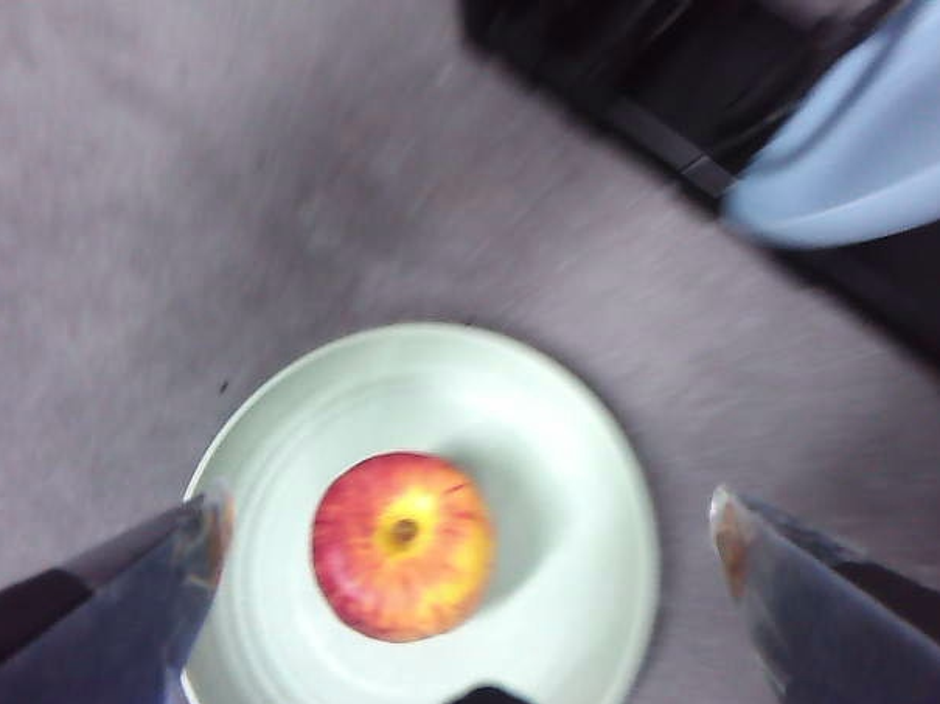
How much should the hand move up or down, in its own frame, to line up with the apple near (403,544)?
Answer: Go 2.8 inches down.
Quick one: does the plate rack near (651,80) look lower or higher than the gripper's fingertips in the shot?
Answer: The plate rack near (651,80) is higher in the shot.
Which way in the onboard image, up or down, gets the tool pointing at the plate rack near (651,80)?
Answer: The answer is up.
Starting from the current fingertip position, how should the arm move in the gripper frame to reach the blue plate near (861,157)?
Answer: Shift 4.7 inches right, 2.2 inches up and 4.3 inches forward.
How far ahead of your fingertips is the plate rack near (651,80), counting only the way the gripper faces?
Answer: 10.4 inches in the pointing direction.
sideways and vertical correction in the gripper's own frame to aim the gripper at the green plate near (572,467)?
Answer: The alignment correction needed for the green plate near (572,467) in the gripper frame is 1.7 inches right and 3.1 inches down.
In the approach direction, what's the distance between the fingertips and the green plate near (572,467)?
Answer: The green plate near (572,467) is 6.2 inches ahead.
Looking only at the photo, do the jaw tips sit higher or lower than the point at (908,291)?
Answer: The jaw tips are lower in the photo.
